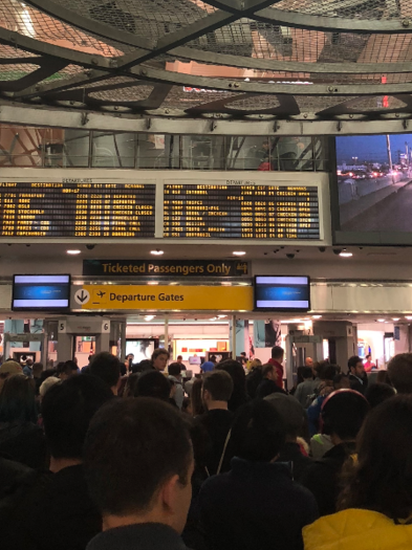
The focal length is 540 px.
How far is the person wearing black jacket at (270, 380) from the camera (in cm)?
467.6
